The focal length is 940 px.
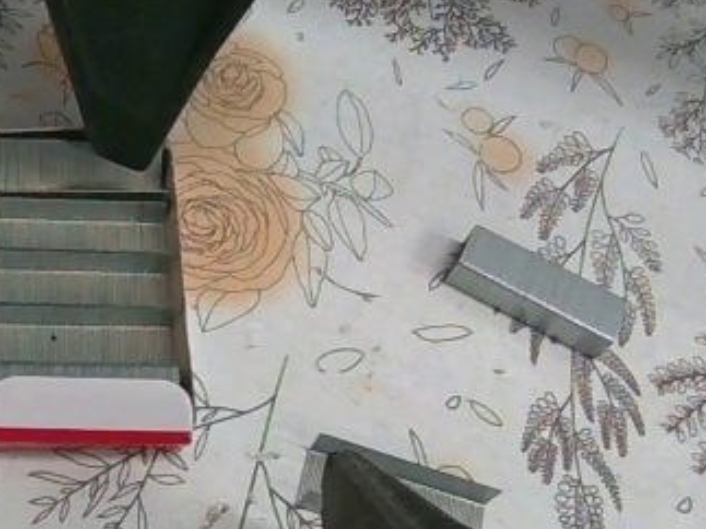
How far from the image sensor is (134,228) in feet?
0.63

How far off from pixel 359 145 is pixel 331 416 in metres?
0.07

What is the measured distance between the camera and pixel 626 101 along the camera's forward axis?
0.877 feet

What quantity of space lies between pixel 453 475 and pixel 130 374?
2.61 inches

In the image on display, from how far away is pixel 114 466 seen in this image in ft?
0.56

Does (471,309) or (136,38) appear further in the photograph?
(471,309)

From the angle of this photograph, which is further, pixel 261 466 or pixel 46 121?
pixel 46 121

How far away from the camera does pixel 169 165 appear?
0.20m

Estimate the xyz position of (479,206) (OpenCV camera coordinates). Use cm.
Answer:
(2.8, -1.3, 23.3)

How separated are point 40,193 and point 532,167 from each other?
4.72 inches

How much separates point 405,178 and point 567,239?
40mm

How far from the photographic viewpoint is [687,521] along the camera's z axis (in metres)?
0.20

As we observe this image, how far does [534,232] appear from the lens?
233 mm

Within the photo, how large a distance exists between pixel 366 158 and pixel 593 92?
70mm

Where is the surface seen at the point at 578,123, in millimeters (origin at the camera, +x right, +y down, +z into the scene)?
(54, -35, 257)

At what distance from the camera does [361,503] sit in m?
0.12

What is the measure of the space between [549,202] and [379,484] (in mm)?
129

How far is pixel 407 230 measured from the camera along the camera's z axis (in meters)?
0.22

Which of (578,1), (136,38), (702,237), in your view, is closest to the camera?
(136,38)

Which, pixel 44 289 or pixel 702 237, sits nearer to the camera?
pixel 44 289

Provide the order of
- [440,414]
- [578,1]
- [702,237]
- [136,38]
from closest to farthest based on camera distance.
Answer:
[136,38] → [440,414] → [702,237] → [578,1]

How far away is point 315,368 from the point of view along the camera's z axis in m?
0.20

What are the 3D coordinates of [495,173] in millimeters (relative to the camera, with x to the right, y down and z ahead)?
(32, -21, 240)
